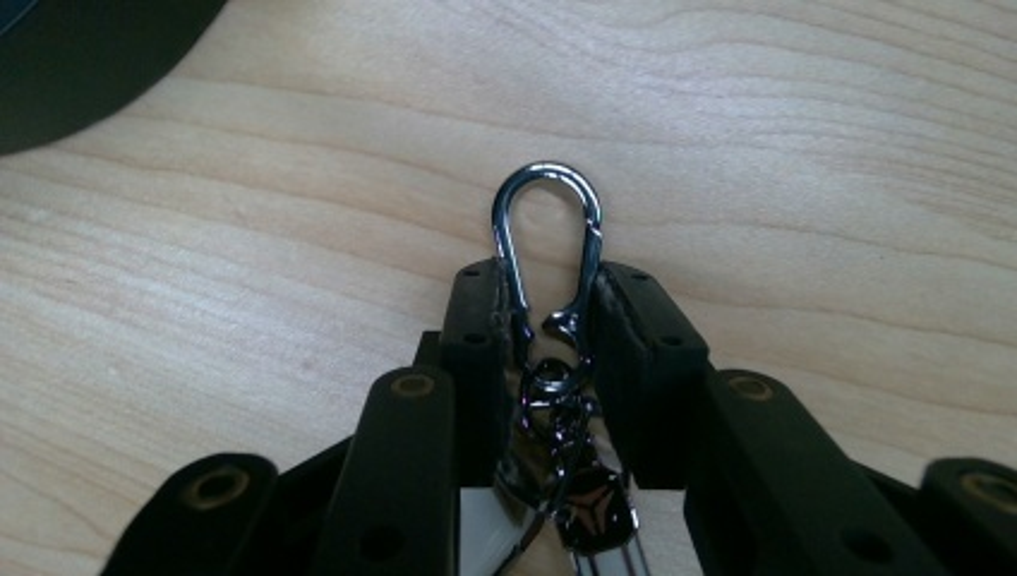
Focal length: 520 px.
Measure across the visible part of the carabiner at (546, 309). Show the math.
Actual span ≈ 4.6 cm
Endpoints: (546, 164), (546, 392)
Span in pixels = 392 − 164 = 228 px
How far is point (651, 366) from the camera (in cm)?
7.0
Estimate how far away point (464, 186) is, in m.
0.11
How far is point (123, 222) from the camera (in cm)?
10.9
